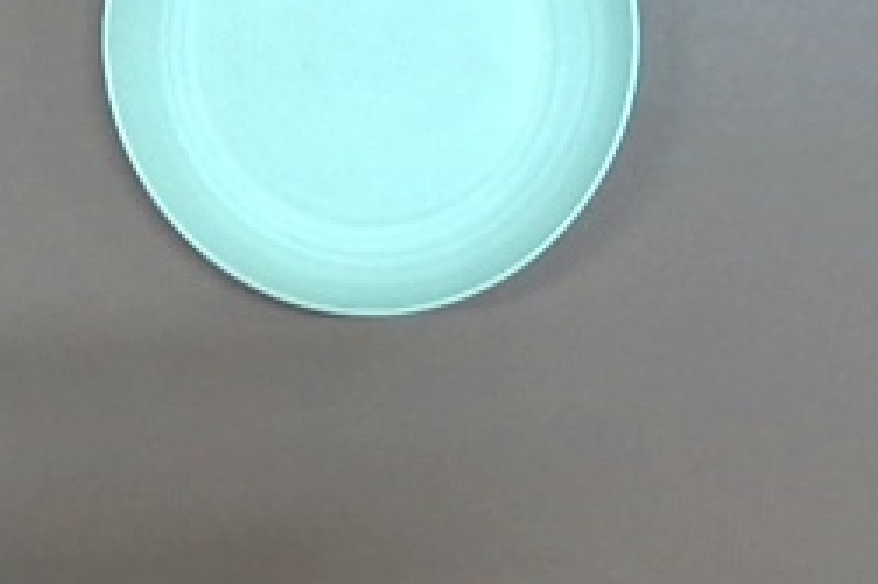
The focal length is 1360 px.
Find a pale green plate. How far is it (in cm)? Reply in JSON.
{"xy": [369, 19], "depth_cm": 58.1}
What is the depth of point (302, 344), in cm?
61.8
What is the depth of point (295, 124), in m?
0.591
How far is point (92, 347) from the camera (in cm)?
62.2
